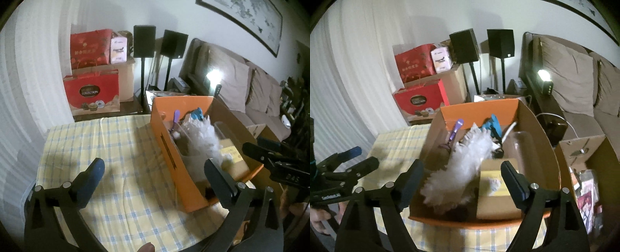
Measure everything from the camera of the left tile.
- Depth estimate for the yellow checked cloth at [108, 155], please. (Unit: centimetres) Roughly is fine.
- 28 cm.
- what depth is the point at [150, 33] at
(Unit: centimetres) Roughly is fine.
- 55 cm.
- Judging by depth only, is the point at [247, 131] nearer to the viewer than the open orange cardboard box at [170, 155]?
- No.
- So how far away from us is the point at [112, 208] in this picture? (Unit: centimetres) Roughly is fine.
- 19 cm.
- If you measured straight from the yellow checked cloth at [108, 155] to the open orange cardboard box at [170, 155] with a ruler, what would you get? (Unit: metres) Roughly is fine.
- 0.15 m.
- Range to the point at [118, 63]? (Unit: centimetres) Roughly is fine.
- 59 cm.
